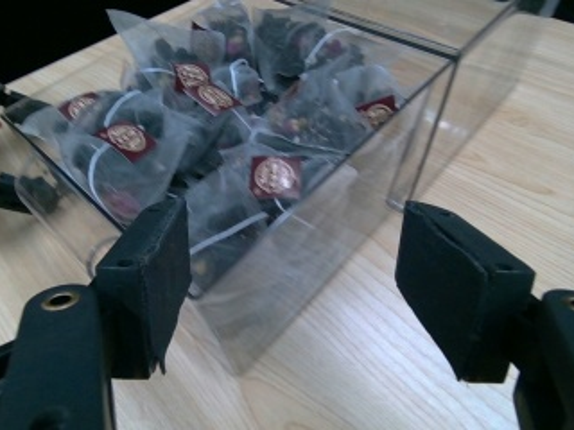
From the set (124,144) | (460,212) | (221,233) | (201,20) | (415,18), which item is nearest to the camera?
(221,233)

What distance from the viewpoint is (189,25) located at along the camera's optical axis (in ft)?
0.688

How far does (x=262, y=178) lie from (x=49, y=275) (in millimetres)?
168

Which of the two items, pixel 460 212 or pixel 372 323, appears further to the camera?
pixel 460 212

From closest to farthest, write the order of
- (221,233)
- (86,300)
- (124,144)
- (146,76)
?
(86,300) < (221,233) < (124,144) < (146,76)

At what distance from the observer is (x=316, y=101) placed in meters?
0.168

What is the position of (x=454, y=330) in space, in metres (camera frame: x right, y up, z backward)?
(0.035, -0.024, -0.084)

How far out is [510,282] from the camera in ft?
0.240

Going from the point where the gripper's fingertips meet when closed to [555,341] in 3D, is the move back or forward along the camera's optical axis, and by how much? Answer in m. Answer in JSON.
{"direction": "back", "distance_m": 0.049}

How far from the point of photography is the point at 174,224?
3.49 inches

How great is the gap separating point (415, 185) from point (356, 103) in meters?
0.090

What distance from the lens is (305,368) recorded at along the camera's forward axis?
19.8 centimetres

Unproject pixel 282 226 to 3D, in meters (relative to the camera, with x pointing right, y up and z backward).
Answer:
(-0.002, -0.004, -0.136)

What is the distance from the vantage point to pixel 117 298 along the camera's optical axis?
70 mm

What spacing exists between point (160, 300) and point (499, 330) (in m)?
0.067

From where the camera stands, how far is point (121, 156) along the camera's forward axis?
0.509 ft

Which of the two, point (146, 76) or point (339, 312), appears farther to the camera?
point (339, 312)

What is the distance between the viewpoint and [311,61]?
20.5 cm

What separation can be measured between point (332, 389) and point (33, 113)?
0.661ft

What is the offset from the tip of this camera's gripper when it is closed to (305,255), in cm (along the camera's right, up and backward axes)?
(0.7, -1.0, -6.3)

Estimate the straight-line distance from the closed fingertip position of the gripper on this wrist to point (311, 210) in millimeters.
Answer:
40

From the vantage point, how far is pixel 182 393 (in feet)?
0.623

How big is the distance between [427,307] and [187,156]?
0.115 meters

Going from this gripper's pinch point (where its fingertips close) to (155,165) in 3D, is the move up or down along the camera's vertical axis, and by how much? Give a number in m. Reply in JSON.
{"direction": "up", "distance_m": 0.029}

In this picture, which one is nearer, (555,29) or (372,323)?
(372,323)

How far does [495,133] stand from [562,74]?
4.38 inches

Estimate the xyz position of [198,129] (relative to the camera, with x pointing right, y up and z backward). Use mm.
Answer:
(-38, 36, -165)
